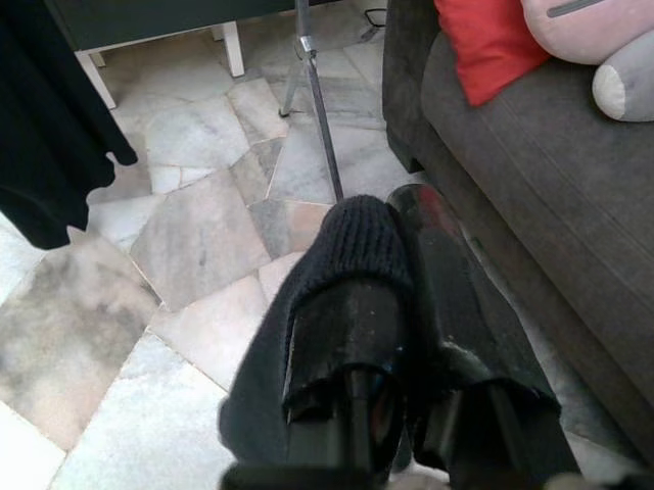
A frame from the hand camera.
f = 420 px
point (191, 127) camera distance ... 1.141 m
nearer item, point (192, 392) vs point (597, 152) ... point (597, 152)
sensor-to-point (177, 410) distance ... 0.712 m
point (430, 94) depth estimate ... 0.716 m
